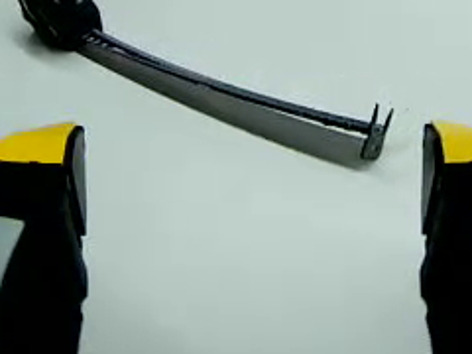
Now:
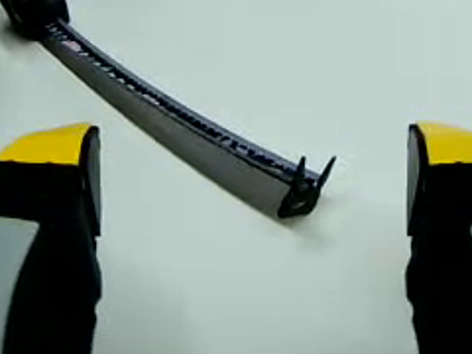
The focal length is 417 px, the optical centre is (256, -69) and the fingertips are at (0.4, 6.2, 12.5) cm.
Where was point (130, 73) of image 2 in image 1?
[186, 73]
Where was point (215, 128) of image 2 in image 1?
[290, 107]
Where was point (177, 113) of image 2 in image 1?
[250, 100]
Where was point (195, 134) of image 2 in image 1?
[270, 114]
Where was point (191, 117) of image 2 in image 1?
[264, 101]
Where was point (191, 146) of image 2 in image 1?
[267, 125]
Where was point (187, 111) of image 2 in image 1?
[258, 97]
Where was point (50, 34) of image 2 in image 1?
[87, 43]
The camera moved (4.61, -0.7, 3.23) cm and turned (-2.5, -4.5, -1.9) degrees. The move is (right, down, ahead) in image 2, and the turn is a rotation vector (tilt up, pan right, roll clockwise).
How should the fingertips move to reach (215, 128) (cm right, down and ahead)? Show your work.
Match in image 1: (290, 107)
Lens distortion: large, but it has little effect on this depth
Without the rotation = (290, 107) rotated by (2.5, 4.5, 1.9) degrees = (317, 89)
Shift in x = 317 - 215 = 102 px
Pixels from centre = 317 - 256 = 61 px
Depth = (focal length × move right - pixels from centre × move ahead) / shift = (417 × 4.61 - 61 × 3.23) / 102 = (1922.37 - 197.03) / 102 = 1725.34 / 102 = 16.9 cm
Right of the camera ≈ -1.8 cm
Down from the camera ≈ 8.7 cm
Offset = (right, down, depth) - fingertips = (-1.8, 8.7, 16.9) - (0.4, 6.2, 12.5) = (-2.2, 2.5, 4.4) cm
Between the fingers? no
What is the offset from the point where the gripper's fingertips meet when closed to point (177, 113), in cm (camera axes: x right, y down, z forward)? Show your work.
Match in image 1: (250, 100)
Lens distortion: large, but it has little effect on this depth
Without the rotation = (250, 100) rotated by (2.5, 4.5, 1.9) degrees = (277, 80)
Shift in x = 277 - 177 = 100 px
Pixels from centre = 277 - 256 = 21 px
Depth = (focal length × move right - pixels from centre × move ahead) / shift = (417 × 4.61 - 21 × 3.23) / 100 = (1922.37 - 67.83) / 100 = 1854.54 / 100 = 18.5 cm
Right of the camera ≈ -3.8 cm
Down from the camera ≈ 8.8 cm
Offset = (right, down, depth) - fingertips = (-3.8, 8.8, 18.5) - (0.4, 6.2, 12.5) = (-4.2, 2.6, 6.0) cm
Between the fingers? no
